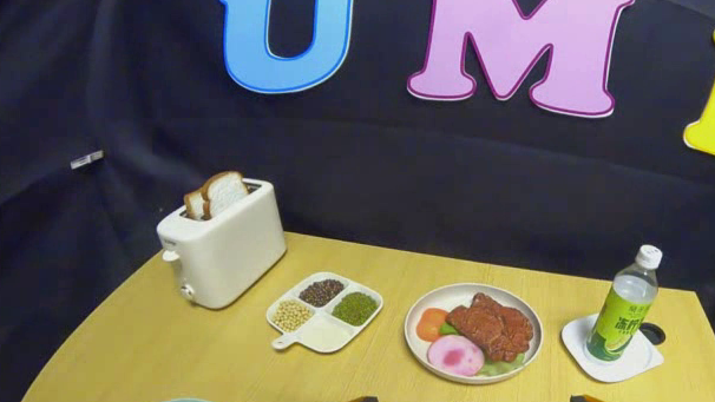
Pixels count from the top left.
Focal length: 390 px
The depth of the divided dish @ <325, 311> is 0.595 metres.
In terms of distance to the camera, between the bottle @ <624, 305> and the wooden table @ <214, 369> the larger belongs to the wooden table.
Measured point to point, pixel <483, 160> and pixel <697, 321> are 0.506 metres apart.
